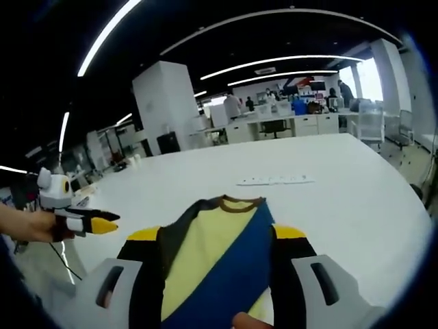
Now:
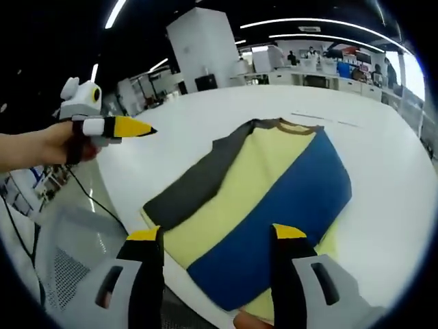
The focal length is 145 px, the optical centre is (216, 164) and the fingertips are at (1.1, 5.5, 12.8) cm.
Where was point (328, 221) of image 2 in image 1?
[256, 295]
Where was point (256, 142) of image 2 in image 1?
[199, 226]
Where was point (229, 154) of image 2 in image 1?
[175, 242]
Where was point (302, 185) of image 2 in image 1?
[235, 269]
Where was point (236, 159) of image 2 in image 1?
[181, 246]
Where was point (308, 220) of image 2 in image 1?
[239, 297]
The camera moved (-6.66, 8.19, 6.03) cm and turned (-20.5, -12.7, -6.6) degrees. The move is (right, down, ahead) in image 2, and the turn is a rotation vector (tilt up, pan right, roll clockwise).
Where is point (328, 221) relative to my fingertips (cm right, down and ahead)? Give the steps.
In image 1: (256, 295)
Lens distortion: too large to triangulate
Depth by eye ≈ 13.8 cm
Right of the camera ≈ 14.8 cm
Down from the camera ≈ 7.4 cm
From the fingertips = (right, down, depth) - fingertips = (14.8, 7.4, 13.8) - (1.1, 5.5, 12.8) = (13.7, 1.9, 1.0) cm
Between the fingers? no
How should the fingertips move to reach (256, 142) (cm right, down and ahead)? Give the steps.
In image 1: (199, 226)
Lens distortion: too large to triangulate
Depth by eye ≈ 33.5 cm
Right of the camera ≈ 9.6 cm
Down from the camera ≈ -5.4 cm
From the fingertips = (right, down, depth) - fingertips = (9.6, -5.4, 33.5) - (1.1, 5.5, 12.8) = (8.5, -10.9, 20.7) cm
Between the fingers? no
